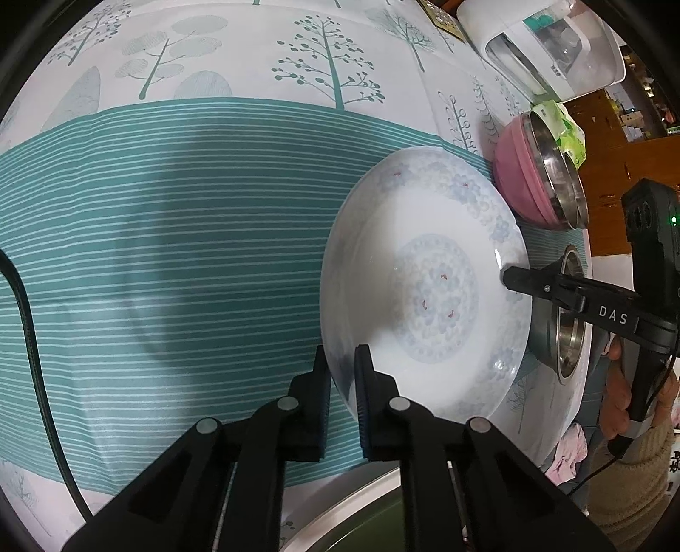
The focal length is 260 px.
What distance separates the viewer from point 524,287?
0.513 feet

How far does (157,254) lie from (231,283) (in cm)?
4.5

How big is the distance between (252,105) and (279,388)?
6.86 inches

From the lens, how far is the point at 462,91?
0.731 feet

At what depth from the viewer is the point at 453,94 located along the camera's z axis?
0.701 feet

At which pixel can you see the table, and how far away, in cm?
(170, 238), 11.4 cm

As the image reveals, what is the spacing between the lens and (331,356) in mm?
112

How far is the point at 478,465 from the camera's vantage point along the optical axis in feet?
0.165

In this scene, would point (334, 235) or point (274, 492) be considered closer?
point (274, 492)

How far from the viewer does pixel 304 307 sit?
143 millimetres

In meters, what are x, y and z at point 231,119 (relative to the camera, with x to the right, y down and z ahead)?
(-0.065, -0.103, 0.126)

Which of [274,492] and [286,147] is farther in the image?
[286,147]

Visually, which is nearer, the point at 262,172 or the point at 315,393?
the point at 315,393

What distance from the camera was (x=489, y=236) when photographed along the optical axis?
0.564ft

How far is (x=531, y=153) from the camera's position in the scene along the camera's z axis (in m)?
0.150

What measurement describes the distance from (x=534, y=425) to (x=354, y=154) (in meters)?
0.449

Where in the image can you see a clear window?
[548, 47]

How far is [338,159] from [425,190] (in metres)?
0.060

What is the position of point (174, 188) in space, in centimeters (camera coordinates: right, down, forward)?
(-8.9, -5.4, 11.4)
